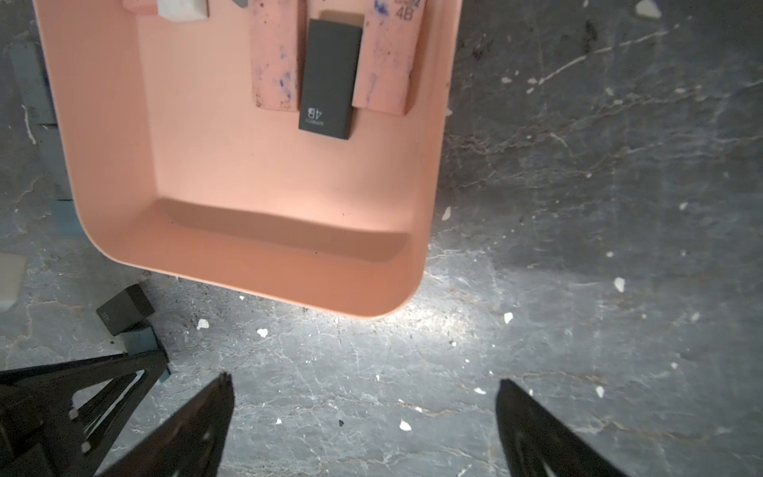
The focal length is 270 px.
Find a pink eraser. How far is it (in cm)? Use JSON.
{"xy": [393, 17], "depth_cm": 11.4}
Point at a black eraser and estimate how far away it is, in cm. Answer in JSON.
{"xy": [332, 52], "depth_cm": 12.3}
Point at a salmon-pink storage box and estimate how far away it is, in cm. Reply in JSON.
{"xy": [215, 196], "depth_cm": 16.9}
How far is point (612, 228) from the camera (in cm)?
12.3
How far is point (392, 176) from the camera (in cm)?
14.1
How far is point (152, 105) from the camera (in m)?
0.162
